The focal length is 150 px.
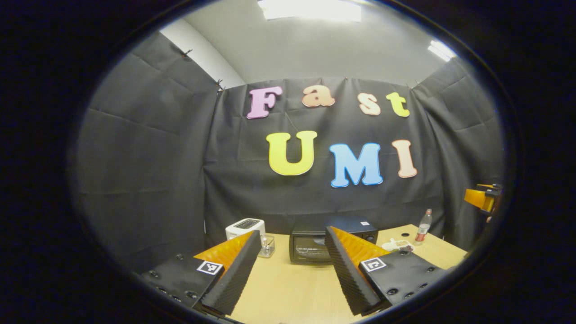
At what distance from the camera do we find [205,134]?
933 mm

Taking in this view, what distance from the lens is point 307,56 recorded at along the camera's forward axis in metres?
1.524

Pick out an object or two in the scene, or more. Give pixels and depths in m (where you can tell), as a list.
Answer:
- small wire rack (267,246)
- white toaster (245,227)
- electric oven (309,247): 0.420 m
- bottle (424,228)
- wooden table (292,288)

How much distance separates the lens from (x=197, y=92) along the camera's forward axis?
85.6 cm

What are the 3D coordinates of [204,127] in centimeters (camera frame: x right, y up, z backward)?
(-63.4, 31.9, -92.7)

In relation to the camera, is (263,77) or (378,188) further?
(263,77)

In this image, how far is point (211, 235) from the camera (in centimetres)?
85.1

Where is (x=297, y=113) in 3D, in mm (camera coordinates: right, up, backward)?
(54, 368, -862)

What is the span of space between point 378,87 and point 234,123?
111.1 centimetres

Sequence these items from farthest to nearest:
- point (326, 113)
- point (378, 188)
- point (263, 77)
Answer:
point (263, 77) > point (326, 113) > point (378, 188)

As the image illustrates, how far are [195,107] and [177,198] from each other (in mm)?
750

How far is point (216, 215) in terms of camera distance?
852 mm

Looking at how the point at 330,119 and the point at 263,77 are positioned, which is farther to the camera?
the point at 263,77

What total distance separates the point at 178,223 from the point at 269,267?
0.644 meters

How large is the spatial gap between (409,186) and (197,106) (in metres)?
1.600

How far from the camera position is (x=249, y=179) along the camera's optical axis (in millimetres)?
842

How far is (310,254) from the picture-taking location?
1.376ft

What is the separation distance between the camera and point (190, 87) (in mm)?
774
